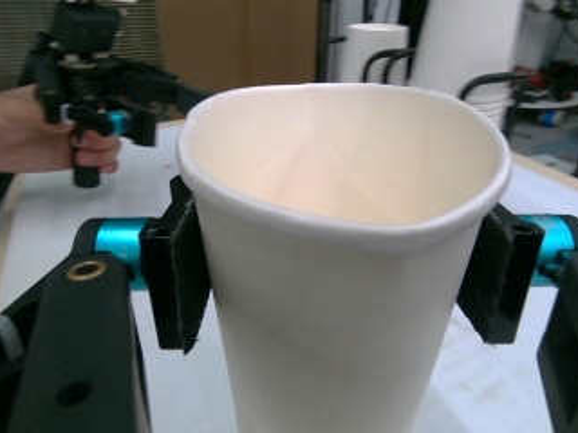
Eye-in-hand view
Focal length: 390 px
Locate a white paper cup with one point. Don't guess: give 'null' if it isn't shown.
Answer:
(344, 262)
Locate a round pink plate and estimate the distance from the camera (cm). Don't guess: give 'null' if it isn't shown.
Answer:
null
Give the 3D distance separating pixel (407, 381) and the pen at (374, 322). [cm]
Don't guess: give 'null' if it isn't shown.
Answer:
null
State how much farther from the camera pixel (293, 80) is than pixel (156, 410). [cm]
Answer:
about 193.0 cm
